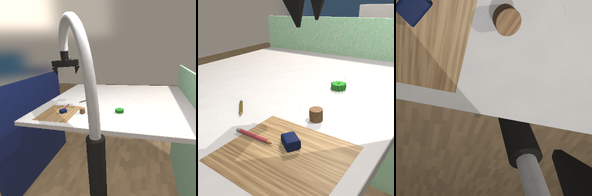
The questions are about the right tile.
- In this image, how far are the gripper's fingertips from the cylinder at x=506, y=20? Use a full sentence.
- The distance from the fingertips to the cylinder at x=506, y=20 is 0.241 metres.
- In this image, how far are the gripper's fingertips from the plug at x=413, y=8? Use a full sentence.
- The distance from the fingertips to the plug at x=413, y=8 is 0.246 metres.
